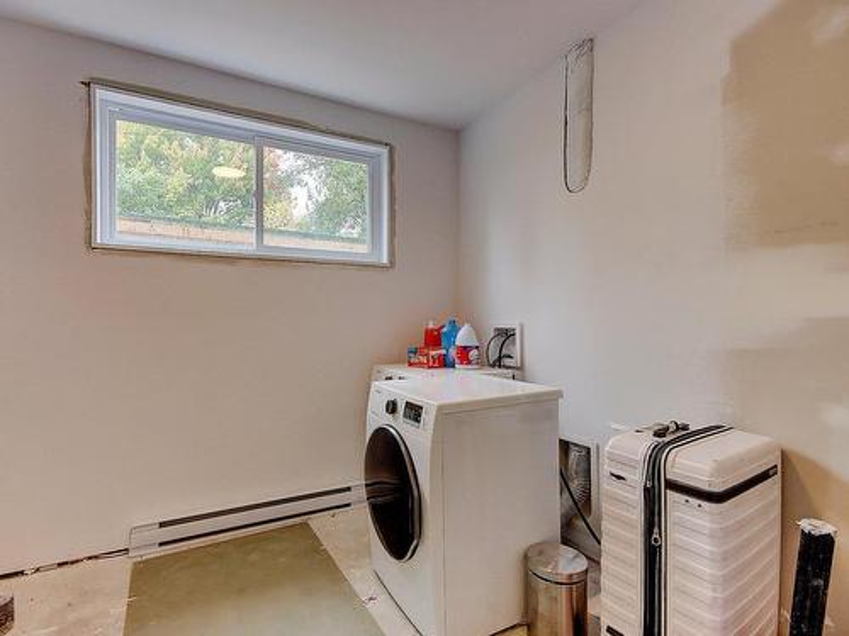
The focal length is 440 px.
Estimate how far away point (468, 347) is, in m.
2.434
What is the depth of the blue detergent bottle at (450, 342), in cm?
260.4
